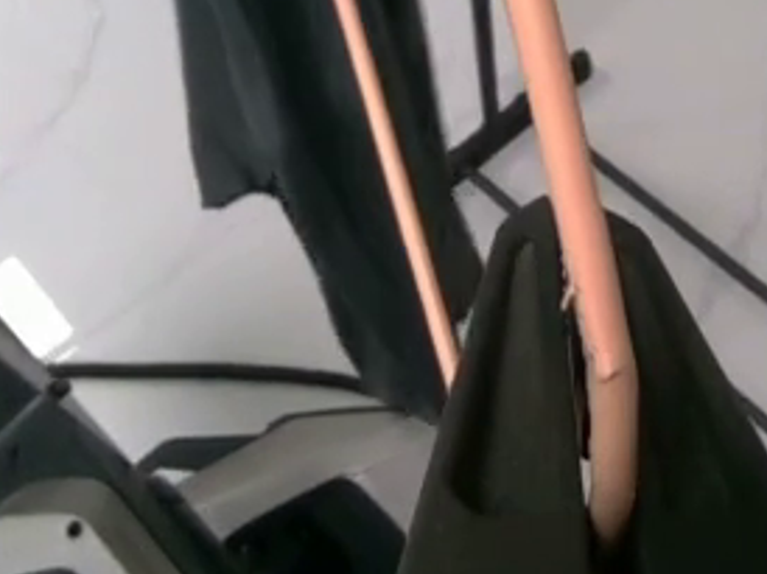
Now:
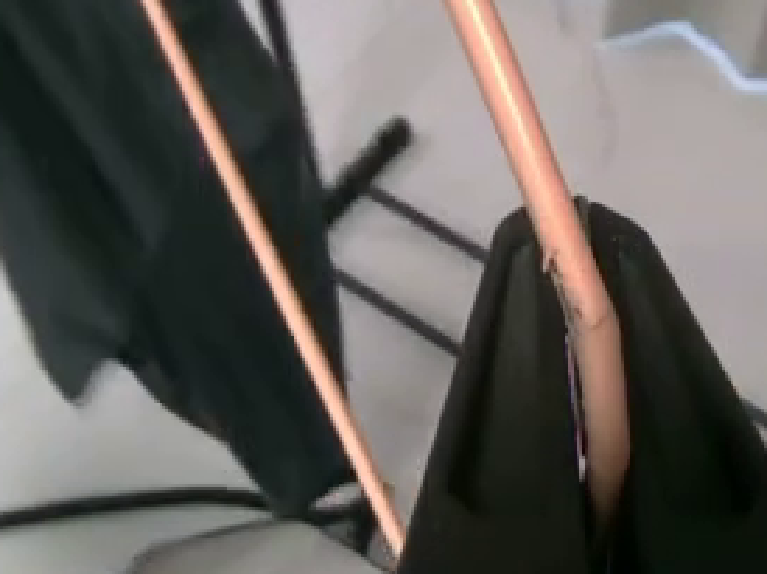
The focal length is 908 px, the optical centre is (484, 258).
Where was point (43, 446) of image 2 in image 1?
[215, 309]
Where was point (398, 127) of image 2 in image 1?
[581, 60]
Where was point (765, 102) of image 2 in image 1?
out of view
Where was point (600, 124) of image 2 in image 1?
out of view
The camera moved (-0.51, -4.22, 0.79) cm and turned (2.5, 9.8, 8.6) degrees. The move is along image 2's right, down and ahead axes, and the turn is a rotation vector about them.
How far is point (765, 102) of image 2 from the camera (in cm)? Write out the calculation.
Same point in image 1: out of view, so can't triangulate
Estimated depth: about 146.7 cm
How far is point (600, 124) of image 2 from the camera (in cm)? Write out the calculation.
Same point in image 1: out of view, so can't triangulate
Estimated depth: about 144.7 cm
